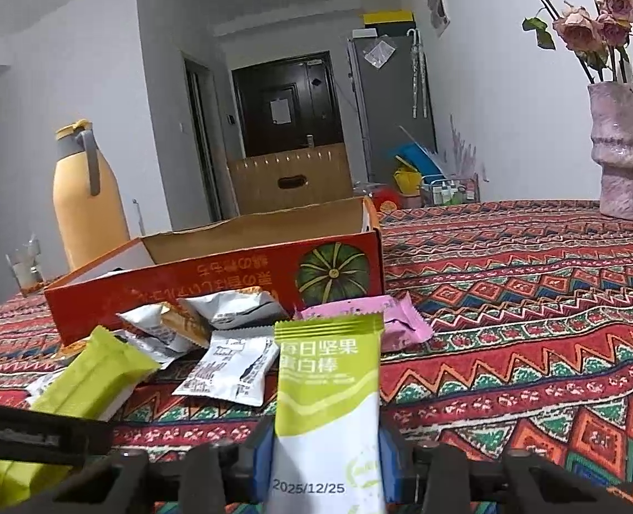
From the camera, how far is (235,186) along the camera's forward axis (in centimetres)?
131.8

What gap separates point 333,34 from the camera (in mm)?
4426

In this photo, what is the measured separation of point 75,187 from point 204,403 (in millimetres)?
621

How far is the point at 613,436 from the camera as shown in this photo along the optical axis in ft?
0.48

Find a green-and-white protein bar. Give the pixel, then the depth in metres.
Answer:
(327, 399), 0.143 metres

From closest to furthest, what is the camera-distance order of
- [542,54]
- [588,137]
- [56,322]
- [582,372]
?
[582,372], [56,322], [588,137], [542,54]

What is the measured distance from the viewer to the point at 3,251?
9.816 feet

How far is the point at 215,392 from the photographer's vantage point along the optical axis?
23.7 cm

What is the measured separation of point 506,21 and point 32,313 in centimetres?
165.8

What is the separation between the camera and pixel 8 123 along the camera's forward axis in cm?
271.2

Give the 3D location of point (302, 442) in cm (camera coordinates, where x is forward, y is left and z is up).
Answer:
(12.5, 0.5, -6.0)

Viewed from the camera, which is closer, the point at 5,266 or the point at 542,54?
the point at 542,54

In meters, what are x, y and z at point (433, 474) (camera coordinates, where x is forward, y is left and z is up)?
(0.076, -0.025, -0.045)

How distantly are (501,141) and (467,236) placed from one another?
1.29 meters

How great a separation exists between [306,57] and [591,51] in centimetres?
460.8

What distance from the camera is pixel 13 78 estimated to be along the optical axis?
261.9 cm

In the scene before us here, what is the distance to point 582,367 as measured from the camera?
0.21 metres

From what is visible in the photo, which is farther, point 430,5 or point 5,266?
point 5,266
